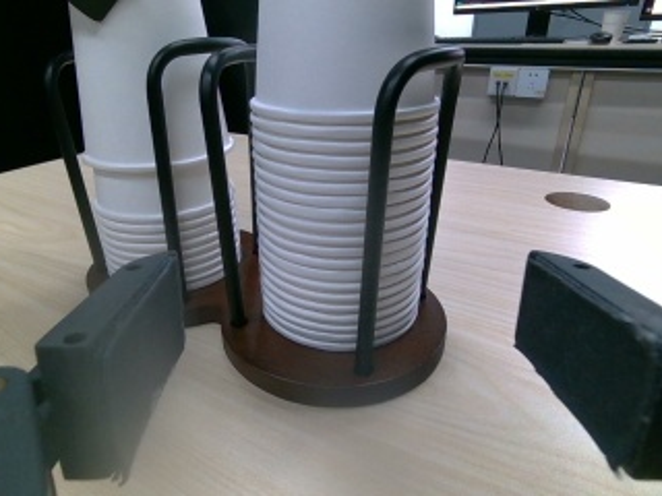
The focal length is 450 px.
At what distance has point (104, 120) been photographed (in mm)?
198

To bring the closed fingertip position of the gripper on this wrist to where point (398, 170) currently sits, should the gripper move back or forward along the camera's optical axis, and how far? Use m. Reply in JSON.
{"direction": "forward", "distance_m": 0.050}

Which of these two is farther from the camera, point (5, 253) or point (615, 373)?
point (5, 253)

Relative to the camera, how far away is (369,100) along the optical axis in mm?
149

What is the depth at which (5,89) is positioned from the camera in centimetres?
72.3

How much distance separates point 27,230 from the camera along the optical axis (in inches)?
13.12

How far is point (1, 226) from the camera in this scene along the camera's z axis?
341 mm

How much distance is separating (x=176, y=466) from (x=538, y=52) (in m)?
1.566

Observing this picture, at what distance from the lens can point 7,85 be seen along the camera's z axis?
72.6 centimetres

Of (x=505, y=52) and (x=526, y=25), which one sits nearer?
(x=505, y=52)

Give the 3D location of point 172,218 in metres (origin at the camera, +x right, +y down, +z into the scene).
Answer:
(-0.073, -0.014, 0.205)

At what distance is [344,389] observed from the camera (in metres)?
0.173

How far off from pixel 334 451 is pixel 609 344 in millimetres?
117

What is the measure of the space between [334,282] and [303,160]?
0.049 meters

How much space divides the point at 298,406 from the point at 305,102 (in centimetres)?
11.5

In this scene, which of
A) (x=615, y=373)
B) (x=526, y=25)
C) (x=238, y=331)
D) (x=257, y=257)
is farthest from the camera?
(x=526, y=25)

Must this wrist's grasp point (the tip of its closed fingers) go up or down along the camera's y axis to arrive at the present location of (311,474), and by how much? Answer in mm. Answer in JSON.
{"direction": "down", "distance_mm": 70}

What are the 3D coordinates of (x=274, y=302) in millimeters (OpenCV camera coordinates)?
(-25, 24, 195)

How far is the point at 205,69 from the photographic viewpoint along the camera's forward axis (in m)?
0.163

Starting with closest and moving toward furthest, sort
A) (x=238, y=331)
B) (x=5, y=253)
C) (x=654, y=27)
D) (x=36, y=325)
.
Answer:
(x=238, y=331) → (x=36, y=325) → (x=5, y=253) → (x=654, y=27)

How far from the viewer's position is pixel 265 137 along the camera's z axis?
6.46 inches

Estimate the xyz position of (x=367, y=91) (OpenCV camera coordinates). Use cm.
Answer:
(1.2, -5.1, 14.8)

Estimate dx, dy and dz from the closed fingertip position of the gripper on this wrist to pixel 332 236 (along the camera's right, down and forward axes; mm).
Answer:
(-4, -11, 55)

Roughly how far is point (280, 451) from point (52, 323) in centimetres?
15.0

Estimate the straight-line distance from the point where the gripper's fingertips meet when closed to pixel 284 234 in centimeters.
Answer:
6.6

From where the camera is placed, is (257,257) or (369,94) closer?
(369,94)

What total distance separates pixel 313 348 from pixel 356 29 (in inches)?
4.84
